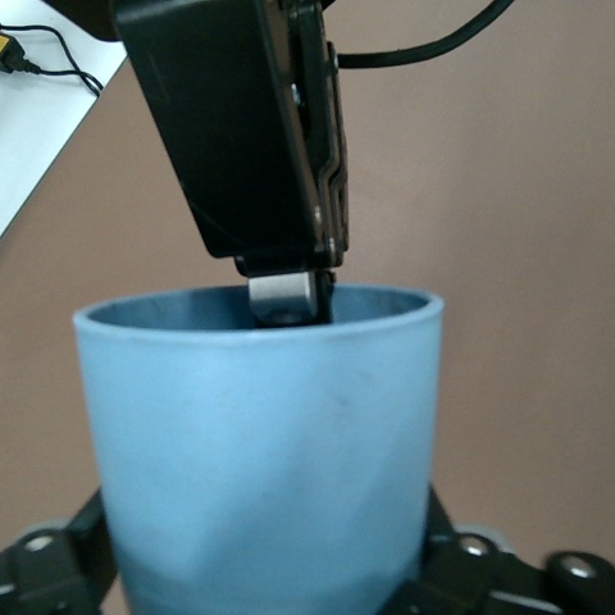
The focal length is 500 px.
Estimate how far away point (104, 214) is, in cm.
64.0
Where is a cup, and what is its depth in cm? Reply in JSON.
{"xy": [265, 454], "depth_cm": 8.5}
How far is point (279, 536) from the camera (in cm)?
8.9
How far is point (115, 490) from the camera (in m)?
0.098
